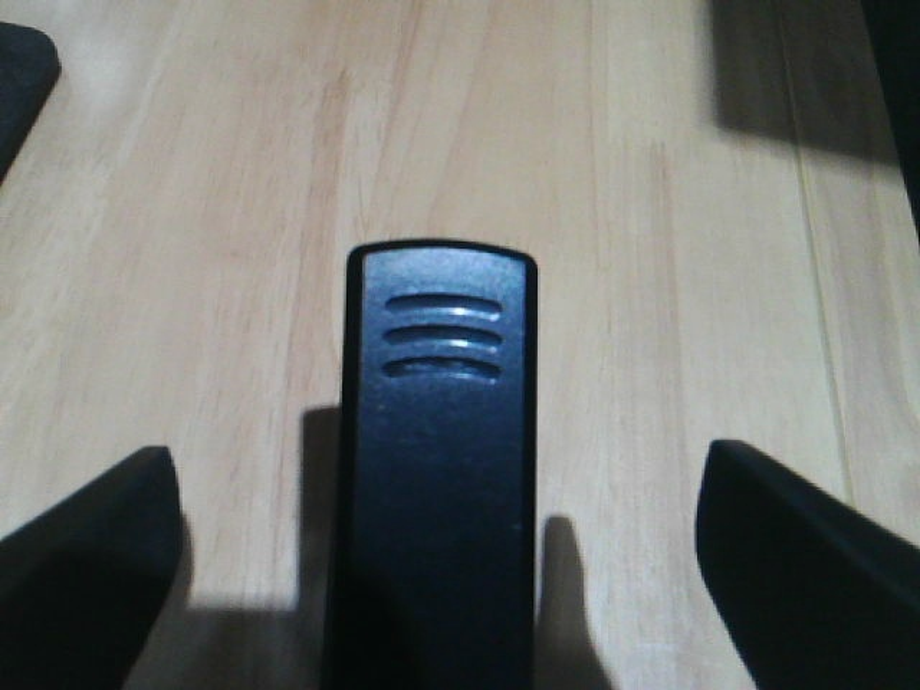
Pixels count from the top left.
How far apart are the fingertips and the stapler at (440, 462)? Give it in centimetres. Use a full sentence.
The distance from the fingertips to the stapler at (440, 462) is 1.3 centimetres.
